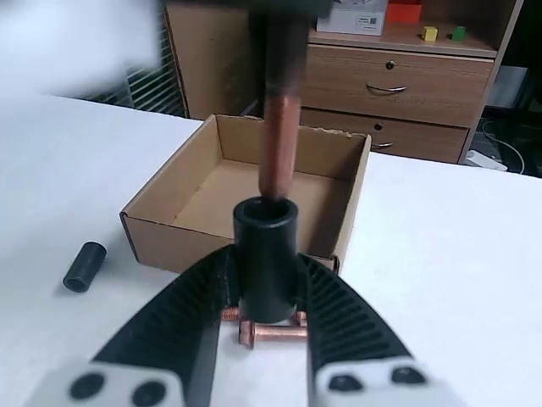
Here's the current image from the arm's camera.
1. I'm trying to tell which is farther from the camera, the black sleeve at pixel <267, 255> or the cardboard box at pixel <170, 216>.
The cardboard box is the more distant one.
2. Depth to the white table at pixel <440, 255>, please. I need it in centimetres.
Somewhere near 31 centimetres.
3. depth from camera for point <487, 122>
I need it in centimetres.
218 centimetres from the camera.
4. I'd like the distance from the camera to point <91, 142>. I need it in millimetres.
I'd estimate 445 millimetres.
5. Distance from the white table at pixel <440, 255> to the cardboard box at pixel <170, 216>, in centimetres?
Approximately 23 centimetres.
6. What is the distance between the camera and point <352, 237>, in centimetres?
Roughly 32 centimetres from the viewpoint.
